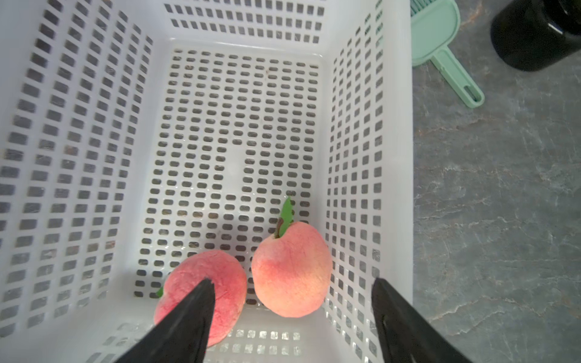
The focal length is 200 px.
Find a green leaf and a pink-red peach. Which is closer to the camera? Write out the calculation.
Green leaf: at (285, 220), depth: about 18.7 cm
Pink-red peach: at (291, 260), depth: about 15.4 cm
Compare the depths: 15.4 < 18.7
Closer to the camera: pink-red peach
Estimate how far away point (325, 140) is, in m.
0.229
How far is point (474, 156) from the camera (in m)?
0.245
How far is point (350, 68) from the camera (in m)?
0.191
